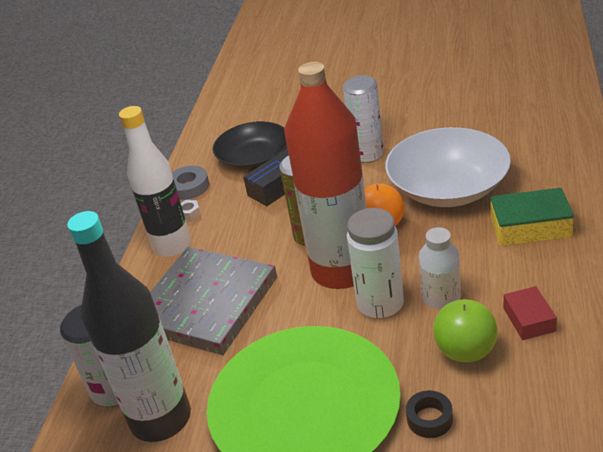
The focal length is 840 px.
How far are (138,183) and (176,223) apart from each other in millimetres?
88

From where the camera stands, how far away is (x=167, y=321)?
1.093m

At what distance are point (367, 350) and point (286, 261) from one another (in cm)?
22.4

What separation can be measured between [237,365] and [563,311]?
1.339 ft

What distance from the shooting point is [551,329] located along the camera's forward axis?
100.9cm

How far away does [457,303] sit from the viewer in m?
0.982

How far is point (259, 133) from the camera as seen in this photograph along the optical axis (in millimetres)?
1441

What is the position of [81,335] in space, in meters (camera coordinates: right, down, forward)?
(-0.250, 0.125, 0.951)

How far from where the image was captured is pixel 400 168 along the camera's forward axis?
4.188ft

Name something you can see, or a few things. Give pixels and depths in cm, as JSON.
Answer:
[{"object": "bowl", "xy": [448, 166], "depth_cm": 129.8}, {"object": "bottle", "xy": [325, 175], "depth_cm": 100.9}, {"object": "can", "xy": [365, 115], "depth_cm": 128.6}]

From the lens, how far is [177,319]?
1.093 m

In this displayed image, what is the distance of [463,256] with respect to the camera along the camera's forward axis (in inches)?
44.93

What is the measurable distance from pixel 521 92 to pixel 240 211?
54.0 cm

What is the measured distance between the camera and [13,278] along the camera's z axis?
2.293 m

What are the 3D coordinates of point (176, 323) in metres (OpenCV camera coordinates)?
(-0.162, 0.127, 1.087)

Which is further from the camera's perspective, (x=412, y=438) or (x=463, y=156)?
(x=463, y=156)

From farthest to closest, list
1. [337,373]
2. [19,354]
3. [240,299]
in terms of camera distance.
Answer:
[19,354] > [240,299] > [337,373]

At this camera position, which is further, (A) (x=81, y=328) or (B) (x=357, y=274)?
(B) (x=357, y=274)
